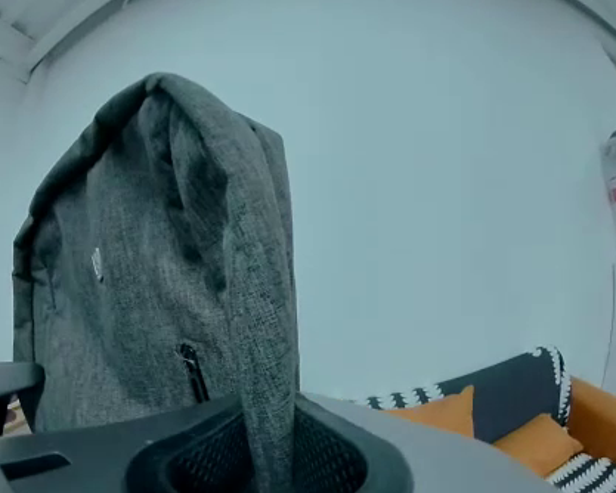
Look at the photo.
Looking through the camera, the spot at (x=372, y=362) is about 52.5 centimetres away.
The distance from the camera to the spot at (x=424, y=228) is 56.2 centimetres.
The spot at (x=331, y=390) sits 51.7 centimetres from the camera.
